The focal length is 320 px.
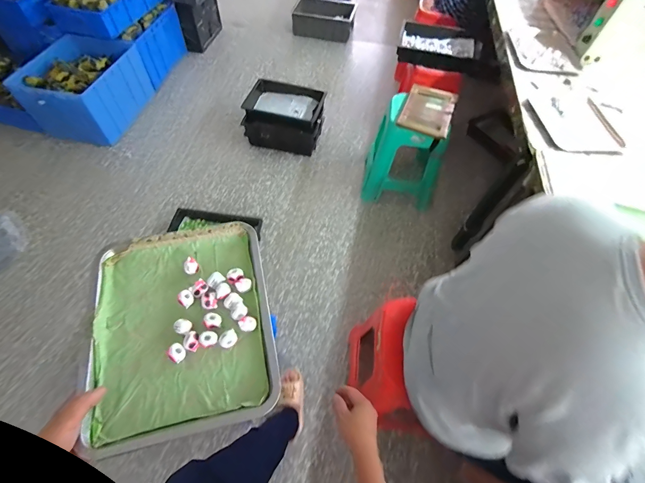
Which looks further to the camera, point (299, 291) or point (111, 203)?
point (111, 203)

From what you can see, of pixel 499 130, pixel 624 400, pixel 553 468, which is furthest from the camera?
pixel 499 130

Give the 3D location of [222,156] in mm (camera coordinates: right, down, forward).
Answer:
(-586, -499, 1864)

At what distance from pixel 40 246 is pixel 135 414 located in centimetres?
160.4

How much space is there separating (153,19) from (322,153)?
4.818ft

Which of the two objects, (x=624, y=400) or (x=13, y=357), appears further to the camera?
(x=13, y=357)

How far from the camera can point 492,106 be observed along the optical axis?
1958 mm

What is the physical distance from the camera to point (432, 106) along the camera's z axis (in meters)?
1.455

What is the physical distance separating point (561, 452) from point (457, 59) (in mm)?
1768

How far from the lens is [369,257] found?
1562 millimetres

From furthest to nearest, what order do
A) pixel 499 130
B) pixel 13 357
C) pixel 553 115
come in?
pixel 499 130 → pixel 13 357 → pixel 553 115

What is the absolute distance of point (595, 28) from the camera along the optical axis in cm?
120.5

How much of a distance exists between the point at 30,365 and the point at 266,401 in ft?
4.604

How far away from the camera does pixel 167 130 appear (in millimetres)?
1953

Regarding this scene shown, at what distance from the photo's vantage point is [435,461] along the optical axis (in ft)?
3.518

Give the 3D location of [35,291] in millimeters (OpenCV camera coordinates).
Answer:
(-1325, 233, 1475)

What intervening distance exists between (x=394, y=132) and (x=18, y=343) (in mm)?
1833

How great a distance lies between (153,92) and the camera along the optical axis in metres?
2.117

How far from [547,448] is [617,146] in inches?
40.20

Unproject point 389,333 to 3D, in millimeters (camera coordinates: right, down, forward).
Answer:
(197, 271, 935)

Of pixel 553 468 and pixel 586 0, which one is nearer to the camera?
pixel 553 468

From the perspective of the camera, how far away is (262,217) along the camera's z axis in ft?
5.397

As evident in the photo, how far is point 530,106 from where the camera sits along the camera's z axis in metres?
1.134
